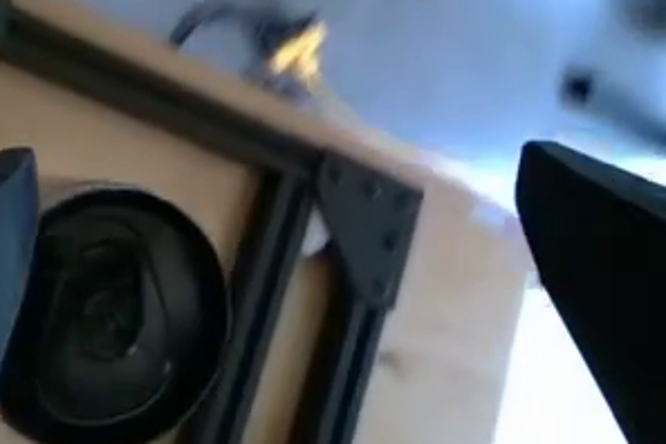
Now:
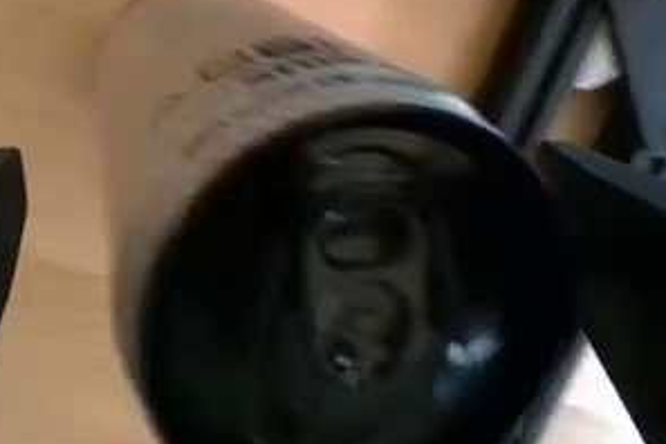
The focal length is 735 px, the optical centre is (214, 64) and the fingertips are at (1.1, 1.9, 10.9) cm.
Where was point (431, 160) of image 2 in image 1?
[149, 228]
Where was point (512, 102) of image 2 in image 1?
[257, 266]
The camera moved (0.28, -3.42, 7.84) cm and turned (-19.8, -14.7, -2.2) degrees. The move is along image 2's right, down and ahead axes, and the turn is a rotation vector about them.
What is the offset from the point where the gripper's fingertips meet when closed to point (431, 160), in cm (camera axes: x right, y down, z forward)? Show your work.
Same point in image 1: (149, 228)
Lens distortion: small
With the camera's turn undone = (149, 228) rotated by (19.8, 14.7, 2.2) degrees = (339, -29)
Parallax in y = -29 - 160 = -189 px
Pixels from centre = -29 - 64 = -93 px
Depth = (focal length * move down - pixels from centre * move ahead) / parallax = (735 * (-3.42) - (-93) * 7.84) / (-189) = (-2513.7 - (-729.12)) / (-189) = -1784.58 / (-189) = 9.4 cm
Right of the camera = (x - centre x) * depth / focal length = (431 - 214) * 9.4 / 735 = 2.8 cm
Down from the camera = (y - centre y) * depth / focal length = (160 - 64) * 9.4 / 735 = 1.2 cm
Offset = (right, down, depth) - fingertips = (2.8, 1.2, 9.4) - (1.1, 1.9, 10.9) = (1.7, -0.7, -1.5) cm
Would the fingertips close on that exact spot? maybe
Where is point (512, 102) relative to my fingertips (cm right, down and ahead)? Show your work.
Same point in image 1: (257, 266)
Lens distortion: small
With the camera's turn undone = (257, 266) rotated by (19.8, 14.7, 2.2) degrees = (447, 14)
Parallax in y = 14 - 102 = -88 px
Pixels from centre = 14 - 64 = -50 px
Depth = (focal length * move down - pixels from centre * move ahead) / parallax = (735 * (-3.42) - (-50) * 7.84) / (-88) = (-2513.7 - (-392)) / (-88) = -2121.7 / (-88) = 24.1 cm
Right of the camera = (x - centre x) * depth / focal length = (512 - 214) * 24.1 / 735 = 9.8 cm
Down from the camera = (y - centre y) * depth / focal length = (102 - 64) * 24.1 / 735 = 1.2 cm
Offset = (right, down, depth) - fingertips = (9.8, 1.2, 24.1) - (1.1, 1.9, 10.9) = (8.7, -0.7, 13.2) cm
Would the fingertips close on that exact spot? no
